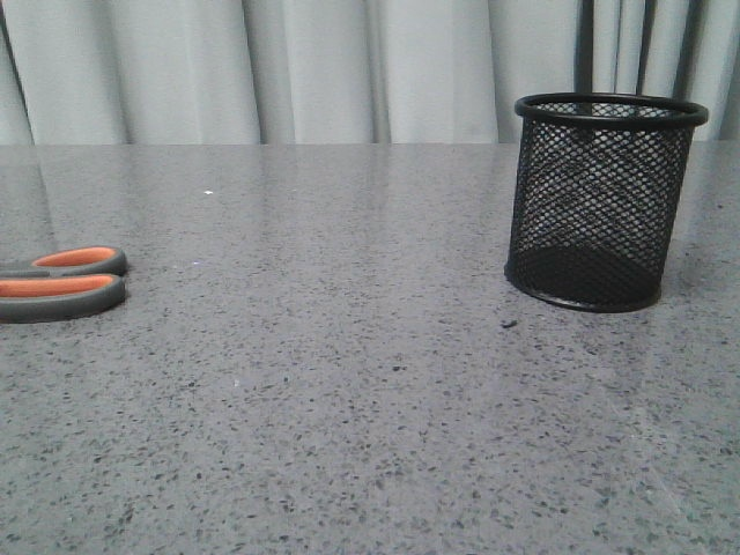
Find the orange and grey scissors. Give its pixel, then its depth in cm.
(74, 282), 30.4 cm
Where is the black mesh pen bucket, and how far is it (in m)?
(599, 176), 0.263 m
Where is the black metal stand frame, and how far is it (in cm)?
(584, 68), 76.5 cm
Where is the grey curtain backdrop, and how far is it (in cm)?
(73, 72), 63.8 cm
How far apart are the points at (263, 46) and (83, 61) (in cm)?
20.0
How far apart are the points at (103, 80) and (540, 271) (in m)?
0.57
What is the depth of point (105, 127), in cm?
66.5
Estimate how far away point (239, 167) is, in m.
0.68
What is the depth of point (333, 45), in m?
0.63
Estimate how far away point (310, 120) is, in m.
0.66
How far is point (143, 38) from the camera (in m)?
0.68
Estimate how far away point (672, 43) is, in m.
0.66
